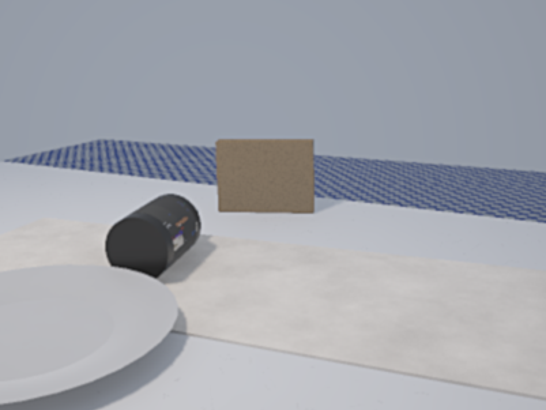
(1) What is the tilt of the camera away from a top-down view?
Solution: 75°
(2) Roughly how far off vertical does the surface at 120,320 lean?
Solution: 72°
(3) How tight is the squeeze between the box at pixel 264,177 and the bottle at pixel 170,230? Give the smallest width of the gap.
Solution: 125 mm
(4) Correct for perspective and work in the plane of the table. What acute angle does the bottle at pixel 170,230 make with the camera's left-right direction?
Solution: 77°
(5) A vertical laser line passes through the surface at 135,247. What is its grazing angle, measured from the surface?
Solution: 0°
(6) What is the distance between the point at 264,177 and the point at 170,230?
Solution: 245 mm
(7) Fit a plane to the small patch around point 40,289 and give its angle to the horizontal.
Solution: 17°
